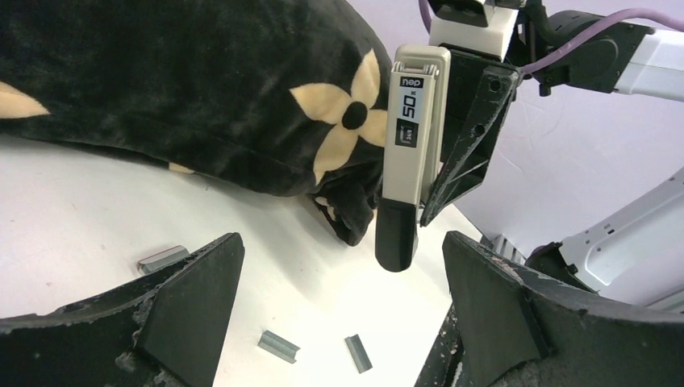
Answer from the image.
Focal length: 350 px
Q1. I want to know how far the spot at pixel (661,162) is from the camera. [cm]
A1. Looks like 64.7cm.

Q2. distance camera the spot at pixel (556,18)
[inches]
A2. 12.3in or so.

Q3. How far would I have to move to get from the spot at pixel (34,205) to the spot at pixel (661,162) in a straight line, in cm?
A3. About 91.7cm.

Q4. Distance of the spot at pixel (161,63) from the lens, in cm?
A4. Its depth is about 28.4cm.

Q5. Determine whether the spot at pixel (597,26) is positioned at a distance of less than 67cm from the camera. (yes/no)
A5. Yes

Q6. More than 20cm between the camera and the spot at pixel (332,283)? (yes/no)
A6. Yes

